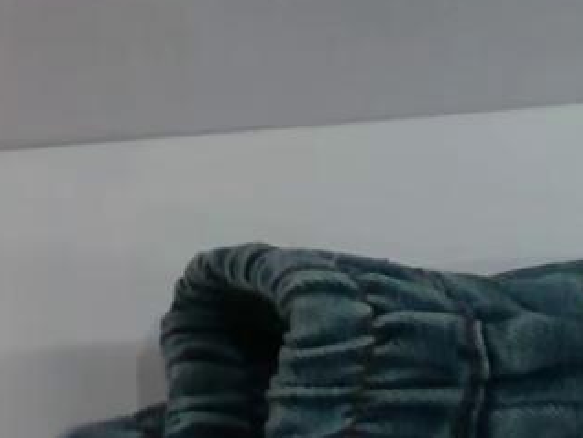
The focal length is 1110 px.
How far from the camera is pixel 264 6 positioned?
31.0 centimetres

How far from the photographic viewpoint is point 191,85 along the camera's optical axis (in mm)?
327

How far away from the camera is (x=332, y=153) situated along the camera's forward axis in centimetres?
35.3

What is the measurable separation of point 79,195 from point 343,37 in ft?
0.293

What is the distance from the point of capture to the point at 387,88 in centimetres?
35.3

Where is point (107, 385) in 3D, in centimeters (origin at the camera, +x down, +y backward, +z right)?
(4.4, -28.6, -4.8)

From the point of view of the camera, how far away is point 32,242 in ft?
1.029

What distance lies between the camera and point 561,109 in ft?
1.244

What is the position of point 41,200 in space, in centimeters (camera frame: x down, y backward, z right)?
(-0.6, -32.4, -7.3)

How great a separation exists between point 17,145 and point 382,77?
0.369 feet

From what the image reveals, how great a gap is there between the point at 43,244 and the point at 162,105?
0.055 meters

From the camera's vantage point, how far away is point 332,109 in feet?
1.159

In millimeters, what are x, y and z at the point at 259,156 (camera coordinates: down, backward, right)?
(-19, -347, -10)

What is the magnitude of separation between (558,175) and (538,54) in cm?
3.8

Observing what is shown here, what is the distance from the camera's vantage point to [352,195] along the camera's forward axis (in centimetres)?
34.4

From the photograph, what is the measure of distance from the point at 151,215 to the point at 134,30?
56 mm

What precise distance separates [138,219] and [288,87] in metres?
0.061

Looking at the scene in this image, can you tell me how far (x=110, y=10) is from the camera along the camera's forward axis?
0.296m
